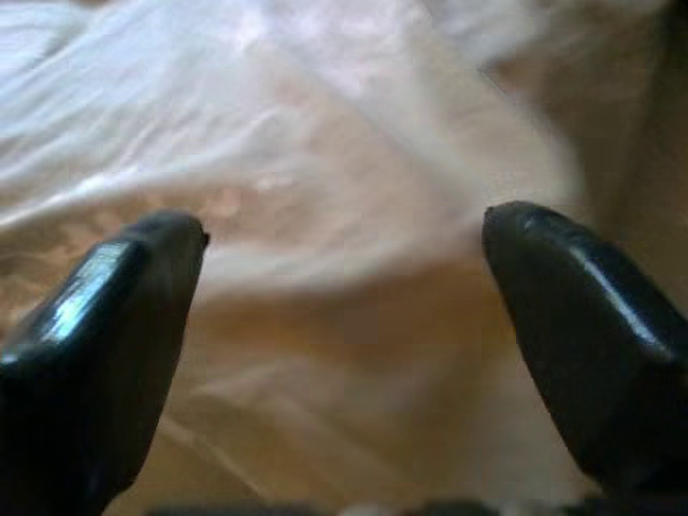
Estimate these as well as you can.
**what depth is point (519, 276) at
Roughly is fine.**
~9 cm.

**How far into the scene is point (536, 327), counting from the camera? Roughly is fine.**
~8 cm.

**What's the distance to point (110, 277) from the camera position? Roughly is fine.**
~6 cm.

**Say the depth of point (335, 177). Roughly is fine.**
~16 cm.

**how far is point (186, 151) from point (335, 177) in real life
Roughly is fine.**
~7 cm.

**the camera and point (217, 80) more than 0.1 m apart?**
Yes.

